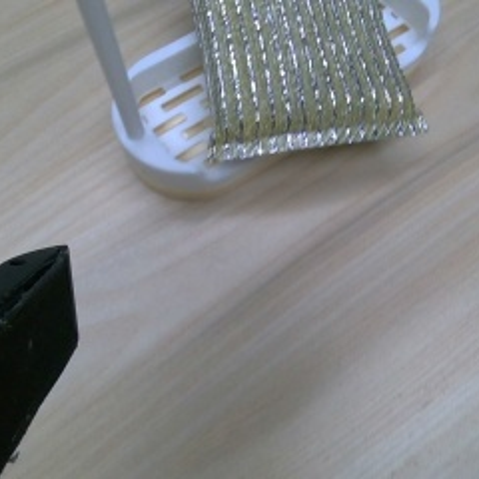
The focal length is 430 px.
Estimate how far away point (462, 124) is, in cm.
21.5
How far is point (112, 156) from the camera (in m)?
0.207
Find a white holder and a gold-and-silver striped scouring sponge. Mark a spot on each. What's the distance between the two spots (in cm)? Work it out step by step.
White holder: at (162, 120), depth ≈ 19.6 cm
Gold-and-silver striped scouring sponge: at (310, 90), depth ≈ 17.7 cm
Offset in the image plane ≈ 6.4 cm
Depth offset = 19.6 - 17.7 = 1.9 cm
Straight-line distance = √(offset in the image plane² + depth offset²) = √(6.4² + 1.9²) = 6.7 cm
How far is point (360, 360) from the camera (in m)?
0.178
